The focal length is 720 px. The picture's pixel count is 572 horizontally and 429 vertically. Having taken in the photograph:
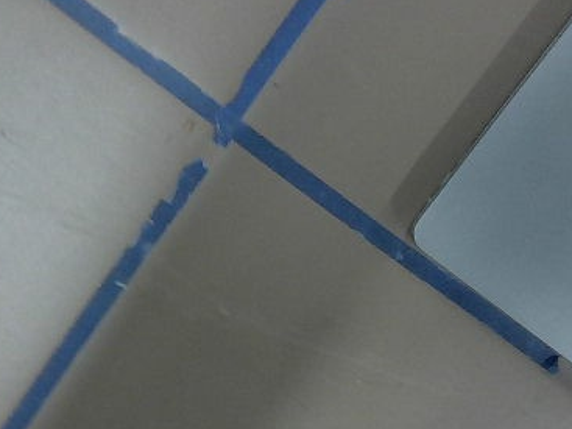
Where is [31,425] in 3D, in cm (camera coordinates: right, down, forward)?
(-12.4, 10.3, 35.4)

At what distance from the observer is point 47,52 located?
0.329 metres

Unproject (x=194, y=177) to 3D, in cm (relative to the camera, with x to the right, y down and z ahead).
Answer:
(-4.3, -1.7, 34.1)

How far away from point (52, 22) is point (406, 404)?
248 mm

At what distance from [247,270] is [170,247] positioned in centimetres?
3.8

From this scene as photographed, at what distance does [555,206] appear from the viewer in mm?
345

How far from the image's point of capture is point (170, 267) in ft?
1.137

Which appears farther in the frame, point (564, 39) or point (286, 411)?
point (286, 411)

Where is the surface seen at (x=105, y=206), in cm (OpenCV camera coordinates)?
(-8.4, -0.4, 34.1)

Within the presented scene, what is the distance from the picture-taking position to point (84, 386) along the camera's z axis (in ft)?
1.157

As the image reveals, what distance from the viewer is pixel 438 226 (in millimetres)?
344

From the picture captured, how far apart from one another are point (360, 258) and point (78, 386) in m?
0.151

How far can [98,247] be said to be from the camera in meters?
0.343

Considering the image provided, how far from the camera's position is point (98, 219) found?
13.43 inches

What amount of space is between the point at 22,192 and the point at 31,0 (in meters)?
0.086

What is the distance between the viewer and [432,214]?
1.124 feet

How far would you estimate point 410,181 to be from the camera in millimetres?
347

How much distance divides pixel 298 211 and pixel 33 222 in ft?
0.406

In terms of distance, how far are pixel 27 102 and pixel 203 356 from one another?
0.144 m
